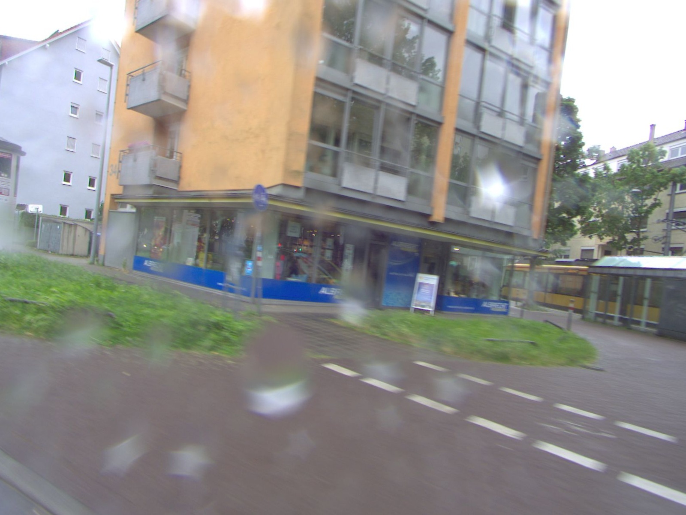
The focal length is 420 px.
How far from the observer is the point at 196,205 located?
1288 cm

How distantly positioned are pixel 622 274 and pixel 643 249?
23.0 m

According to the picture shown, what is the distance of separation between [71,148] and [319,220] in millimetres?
32369

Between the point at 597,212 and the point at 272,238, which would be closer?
the point at 272,238

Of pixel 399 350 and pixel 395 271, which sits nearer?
pixel 399 350

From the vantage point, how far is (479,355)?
8.36 metres

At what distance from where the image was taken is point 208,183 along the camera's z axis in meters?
13.7

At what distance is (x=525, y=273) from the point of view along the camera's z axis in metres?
30.9

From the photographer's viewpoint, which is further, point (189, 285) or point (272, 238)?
point (189, 285)

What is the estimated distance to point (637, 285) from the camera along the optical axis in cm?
1848

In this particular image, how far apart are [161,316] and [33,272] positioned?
6.17 metres

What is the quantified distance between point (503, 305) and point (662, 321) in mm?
6019

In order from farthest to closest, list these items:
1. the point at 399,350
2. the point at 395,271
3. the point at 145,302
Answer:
1. the point at 395,271
2. the point at 399,350
3. the point at 145,302

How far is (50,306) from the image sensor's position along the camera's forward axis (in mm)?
5871

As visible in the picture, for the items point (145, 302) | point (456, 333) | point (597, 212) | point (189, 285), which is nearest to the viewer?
point (145, 302)

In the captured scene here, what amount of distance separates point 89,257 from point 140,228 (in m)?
8.65

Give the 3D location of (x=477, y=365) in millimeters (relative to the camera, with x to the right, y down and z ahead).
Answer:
(2427, 1886, 7725)

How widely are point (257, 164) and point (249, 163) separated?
394 millimetres

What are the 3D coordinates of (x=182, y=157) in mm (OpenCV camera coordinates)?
(-5681, -3377, 14787)

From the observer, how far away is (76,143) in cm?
3503

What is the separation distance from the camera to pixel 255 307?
1124 centimetres

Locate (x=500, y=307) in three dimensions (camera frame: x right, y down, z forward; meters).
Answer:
(6.20, 1.92, 16.94)

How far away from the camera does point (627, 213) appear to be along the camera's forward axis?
117ft
